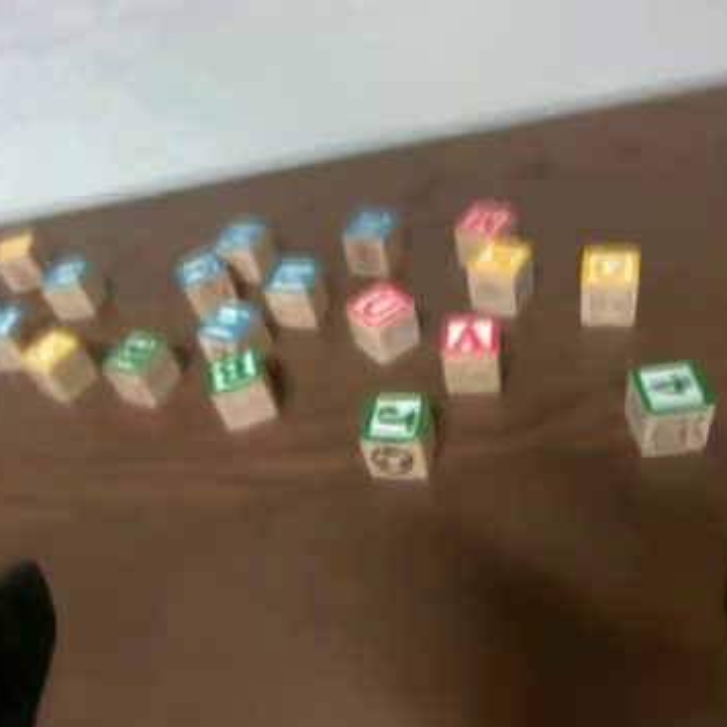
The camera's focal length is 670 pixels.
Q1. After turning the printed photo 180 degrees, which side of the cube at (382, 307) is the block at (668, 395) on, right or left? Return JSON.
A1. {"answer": "left"}

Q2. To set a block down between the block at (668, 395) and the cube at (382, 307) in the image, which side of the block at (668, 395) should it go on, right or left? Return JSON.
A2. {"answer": "left"}

